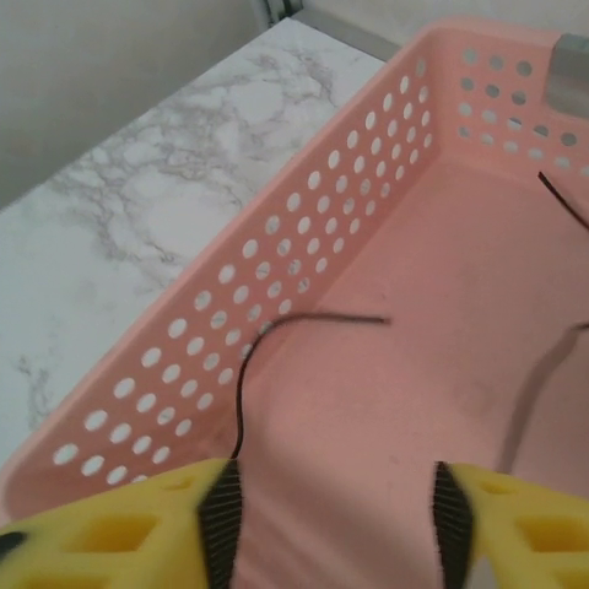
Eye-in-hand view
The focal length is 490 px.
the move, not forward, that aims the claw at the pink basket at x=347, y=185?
right by 0.004 m, up by 0.018 m
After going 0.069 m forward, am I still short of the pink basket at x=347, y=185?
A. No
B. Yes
B
